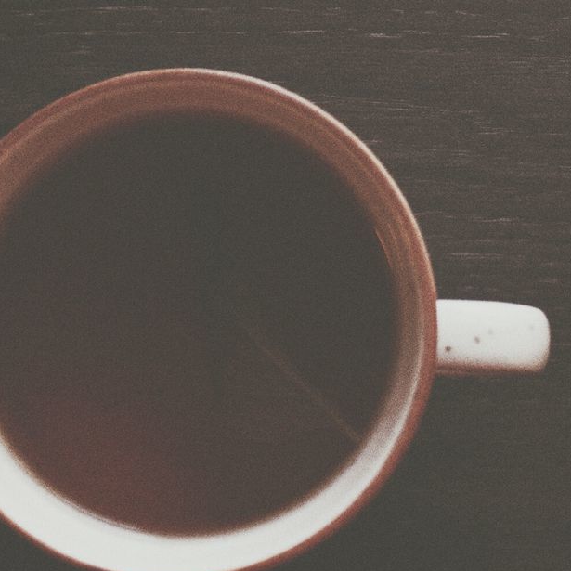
### Please estimate how far the white ceramic mug at x=390, y=426 lies from the coffee cup at x=190, y=326. [mm] Leave out the unit.
43

### From this vantage point, how far off is the white ceramic mug at x=390, y=426, in mm? Leave out the unit.
216

### From the camera, how far is the mug handle at x=491, y=338, in mm? Leave out the unit.
208

### How far off is the coffee cup at x=190, y=326 from whoever took this picture, in mm? Leave out the unit.
225

### I need to know: is the spot at pixel x=121, y=133 over 400 millimeters from the camera?
No

### Tell me if the mug rim at x=341, y=164 is nearer to the camera than 120 millimeters.
No

### Please tell me the depth of the spot at pixel x=311, y=407 as seen from the camera. [mm] Leave out the unit.
225

